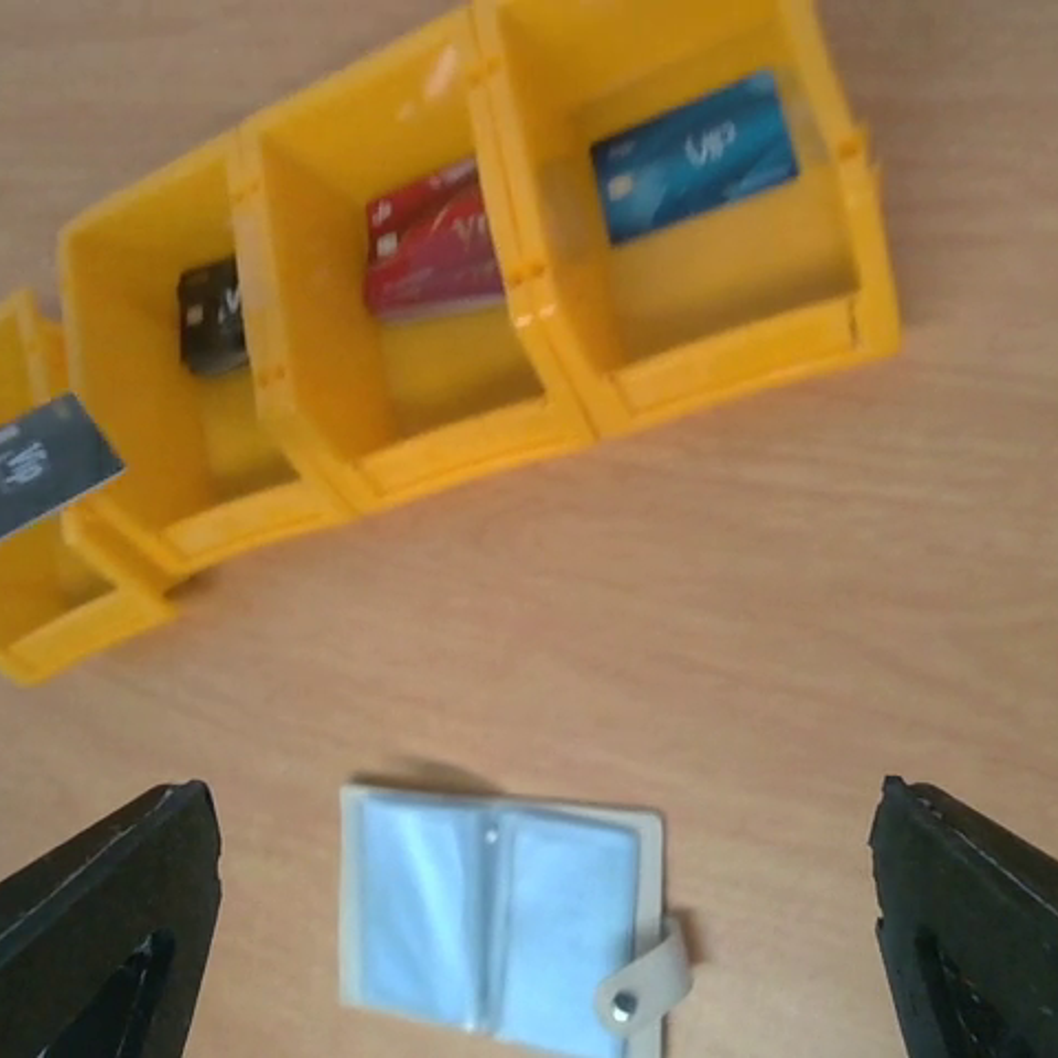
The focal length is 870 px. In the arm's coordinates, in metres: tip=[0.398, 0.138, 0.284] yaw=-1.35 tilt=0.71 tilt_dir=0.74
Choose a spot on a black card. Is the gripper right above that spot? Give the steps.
Black card: at (47, 457)
Spot straight below the gripper: (813, 703)
Error right in the picture ≈ -0.219 m
Error up in the picture ≈ 0.082 m
Picture right, in the arm's axes = (cos(yaw), sin(yaw)) = (cos(-1.35), sin(-1.35)) = (0.219, -0.976)
Picture up, in the arm's axes = (-sin(yaw), cos(yaw)) = (0.976, 0.219)
Move = error right · picture right + error up · picture up = -0.219 · (0.219, -0.976) + 0.082 · (0.976, 0.219) = (0.032, 0.232) m
Target = tip + move = (0.398, 0.138) + (0.032, 0.232) = (0.430, 0.370) m
Distance to move = √(0.032² + 0.232²) = 0.234 m
Lined up (within 0.02 m)? 0.234 ≥ 0.02, so no
